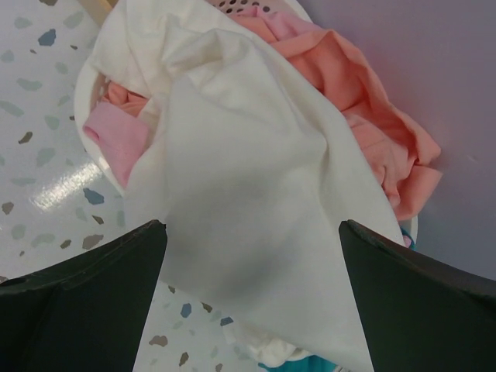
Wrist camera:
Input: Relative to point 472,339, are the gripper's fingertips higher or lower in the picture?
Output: higher
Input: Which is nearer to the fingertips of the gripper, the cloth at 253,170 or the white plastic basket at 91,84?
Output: cloth
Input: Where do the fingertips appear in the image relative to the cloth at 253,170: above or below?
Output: below
